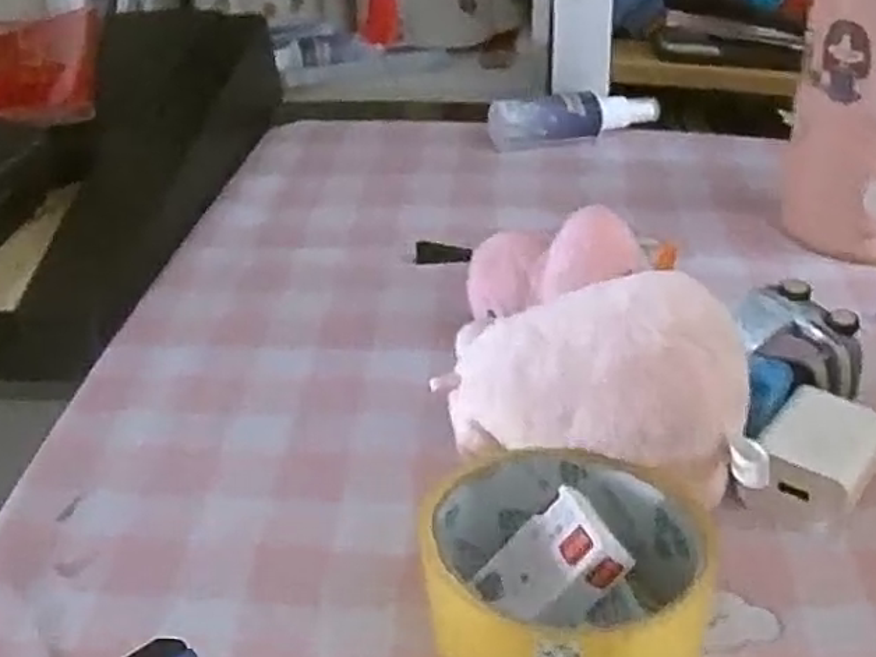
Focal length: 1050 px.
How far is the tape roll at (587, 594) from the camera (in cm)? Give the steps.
True span ~ 8.4 cm
Edges: (427, 594), (713, 594)
Span in the image = 713 - 427 = 286 px
Distance from the camera = focal length * true span / span in the image = 1050 * 8.4 / 286 = 30.8 cm
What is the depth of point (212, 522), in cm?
37.5
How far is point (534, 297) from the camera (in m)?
0.453
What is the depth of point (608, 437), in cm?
34.3
